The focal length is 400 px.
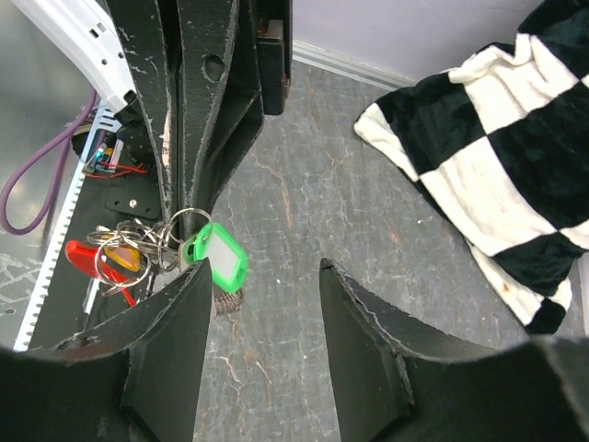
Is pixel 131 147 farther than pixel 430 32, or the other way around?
pixel 430 32

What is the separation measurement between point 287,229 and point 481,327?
339 millimetres

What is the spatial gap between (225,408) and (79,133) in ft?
1.32

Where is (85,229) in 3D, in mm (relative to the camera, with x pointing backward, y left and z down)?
(-478, 261, 11)

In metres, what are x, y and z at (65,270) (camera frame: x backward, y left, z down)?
(-0.459, 0.275, 0.059)

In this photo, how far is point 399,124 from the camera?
2.166 ft

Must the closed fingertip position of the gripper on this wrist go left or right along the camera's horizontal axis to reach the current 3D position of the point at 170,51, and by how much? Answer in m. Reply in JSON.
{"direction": "left", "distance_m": 0.033}

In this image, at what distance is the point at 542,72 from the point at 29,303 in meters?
0.68

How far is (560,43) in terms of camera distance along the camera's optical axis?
505 millimetres

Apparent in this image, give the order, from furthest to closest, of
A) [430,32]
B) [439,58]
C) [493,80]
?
[439,58], [430,32], [493,80]

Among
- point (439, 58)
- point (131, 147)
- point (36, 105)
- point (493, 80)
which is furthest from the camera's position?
point (439, 58)

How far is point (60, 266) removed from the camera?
0.46 meters

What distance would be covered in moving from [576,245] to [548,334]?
16.9 centimetres

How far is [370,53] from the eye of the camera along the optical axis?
2.411 feet

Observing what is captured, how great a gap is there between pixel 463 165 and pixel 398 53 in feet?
0.87

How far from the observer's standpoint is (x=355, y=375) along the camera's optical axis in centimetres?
9.0

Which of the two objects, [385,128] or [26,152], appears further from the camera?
[385,128]

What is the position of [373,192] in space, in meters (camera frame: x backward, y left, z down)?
(-0.634, -0.122, -0.044)

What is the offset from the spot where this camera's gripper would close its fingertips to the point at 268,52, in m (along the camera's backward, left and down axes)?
(-0.017, 0.000, -0.088)

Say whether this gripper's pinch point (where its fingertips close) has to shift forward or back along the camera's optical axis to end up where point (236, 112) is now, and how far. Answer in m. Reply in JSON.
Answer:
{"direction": "forward", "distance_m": 0.028}

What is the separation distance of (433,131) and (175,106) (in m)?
0.55

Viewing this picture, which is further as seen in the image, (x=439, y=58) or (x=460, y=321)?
(x=439, y=58)

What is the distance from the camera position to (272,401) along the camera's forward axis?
1.633 ft

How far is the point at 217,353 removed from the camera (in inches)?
19.41

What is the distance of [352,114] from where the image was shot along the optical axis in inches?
26.18

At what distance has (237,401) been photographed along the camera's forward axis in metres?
0.48

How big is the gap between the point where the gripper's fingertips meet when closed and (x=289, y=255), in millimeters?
412
